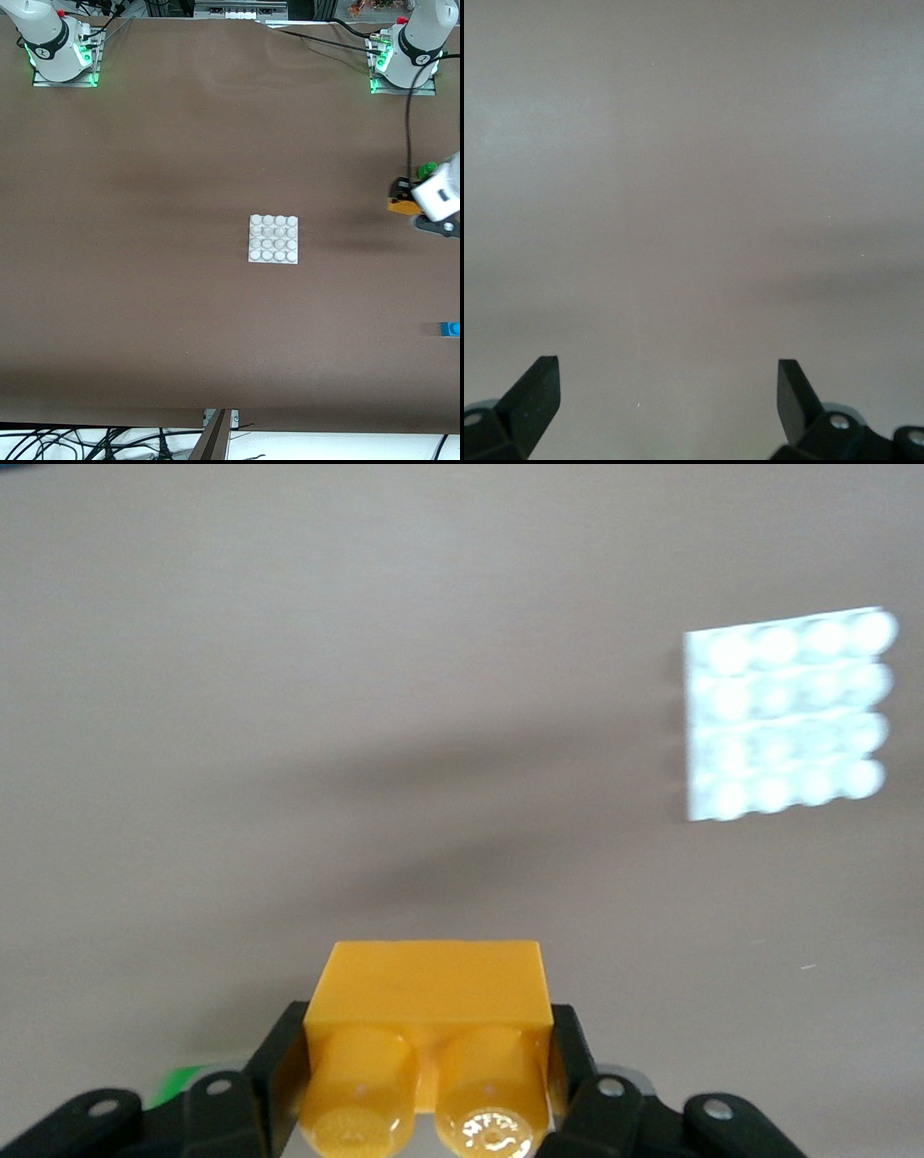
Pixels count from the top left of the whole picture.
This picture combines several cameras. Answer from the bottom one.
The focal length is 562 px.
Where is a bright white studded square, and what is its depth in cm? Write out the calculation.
Pixel: (789, 714)
Endpoints: (686, 716), (875, 712)
Span in pixels = √((875 − 686)² + (716 − 712)²) = 189 px
Real span ≈ 13.4 cm
Depth = focal length × real span / span in pixels = 562 × 13.4 / 189 = 39.8 cm
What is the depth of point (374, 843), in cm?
37.8
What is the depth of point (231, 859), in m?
0.37
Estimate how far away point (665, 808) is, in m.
0.39
